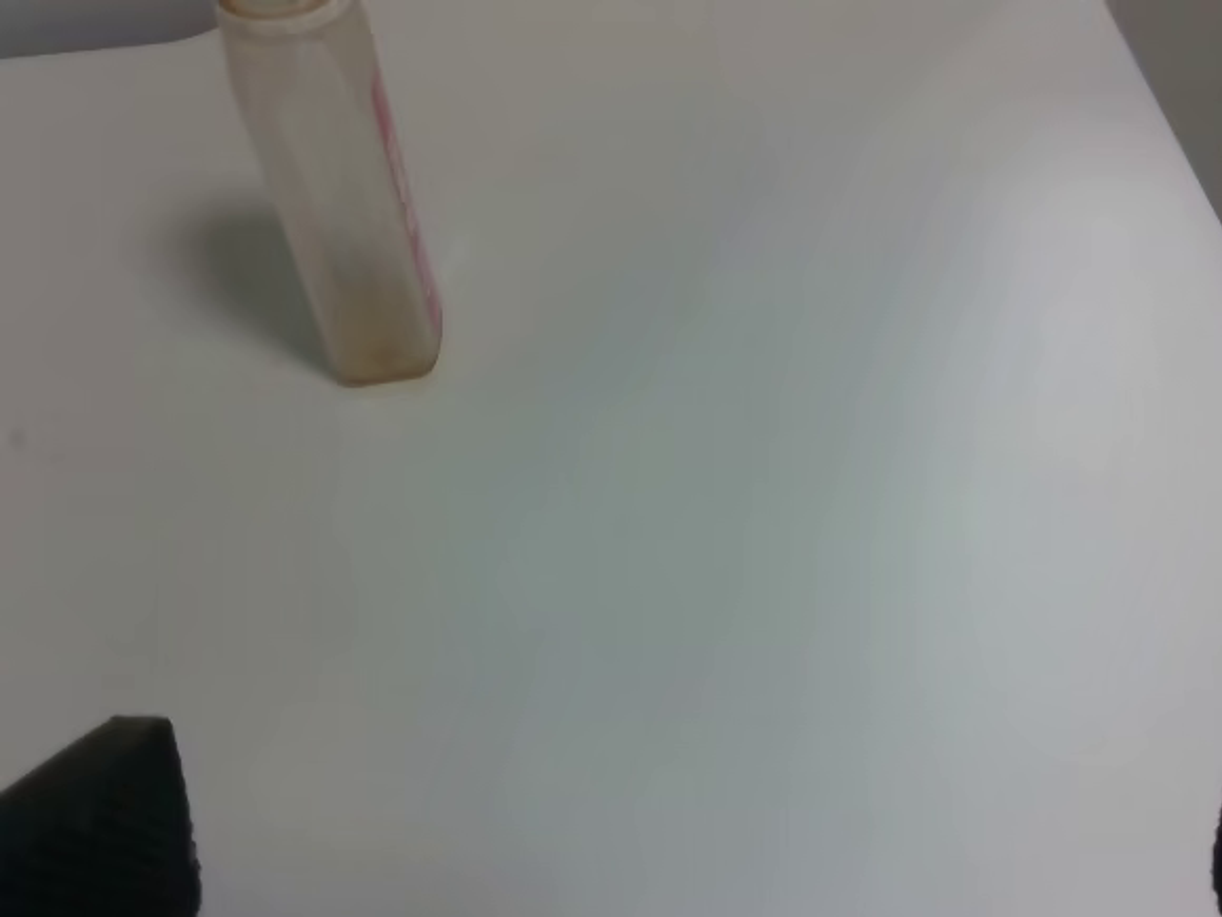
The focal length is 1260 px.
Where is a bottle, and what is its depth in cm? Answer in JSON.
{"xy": [340, 194], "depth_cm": 39.4}
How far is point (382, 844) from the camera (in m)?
0.355
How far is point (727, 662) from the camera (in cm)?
38.8
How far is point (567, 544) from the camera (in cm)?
41.8
